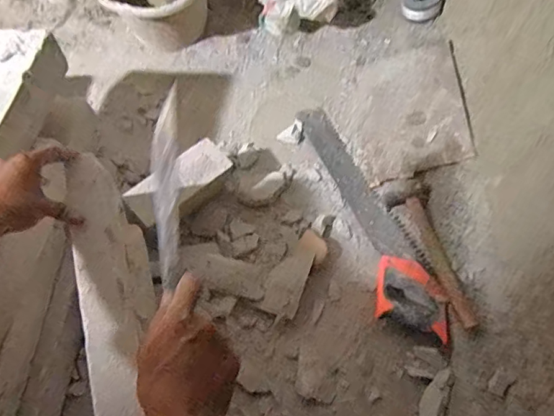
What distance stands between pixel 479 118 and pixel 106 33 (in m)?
0.891

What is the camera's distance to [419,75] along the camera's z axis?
1.059 m

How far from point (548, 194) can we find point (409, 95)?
0.435m

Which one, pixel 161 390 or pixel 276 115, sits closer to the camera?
pixel 161 390

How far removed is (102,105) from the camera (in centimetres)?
111.7

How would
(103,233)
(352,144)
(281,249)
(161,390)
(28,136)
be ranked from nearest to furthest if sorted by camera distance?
(161,390) < (103,233) < (28,136) < (281,249) < (352,144)

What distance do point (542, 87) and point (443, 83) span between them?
0.327 metres

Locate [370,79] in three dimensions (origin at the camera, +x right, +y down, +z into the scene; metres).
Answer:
(0.207, -0.284, 1.112)

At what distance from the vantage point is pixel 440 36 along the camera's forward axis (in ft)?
3.584

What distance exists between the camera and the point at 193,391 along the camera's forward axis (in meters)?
0.375

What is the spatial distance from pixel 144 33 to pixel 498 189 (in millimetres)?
852

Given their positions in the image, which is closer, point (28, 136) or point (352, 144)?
point (28, 136)

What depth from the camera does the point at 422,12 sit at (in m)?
1.123

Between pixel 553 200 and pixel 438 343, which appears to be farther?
pixel 438 343

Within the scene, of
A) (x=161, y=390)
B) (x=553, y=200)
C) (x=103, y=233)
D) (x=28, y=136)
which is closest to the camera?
(x=161, y=390)

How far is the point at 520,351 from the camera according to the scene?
2.389ft

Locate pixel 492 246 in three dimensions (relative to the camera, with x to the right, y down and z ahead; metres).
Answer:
(0.356, 0.066, 0.822)

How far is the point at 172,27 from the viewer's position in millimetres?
1137

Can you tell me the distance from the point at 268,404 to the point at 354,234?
0.351 metres

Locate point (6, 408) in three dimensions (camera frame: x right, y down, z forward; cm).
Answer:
(-39.1, 28.9, 64.9)

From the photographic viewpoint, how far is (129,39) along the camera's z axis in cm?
116.8

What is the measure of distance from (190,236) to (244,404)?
1.048 feet

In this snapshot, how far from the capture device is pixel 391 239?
2.981 ft
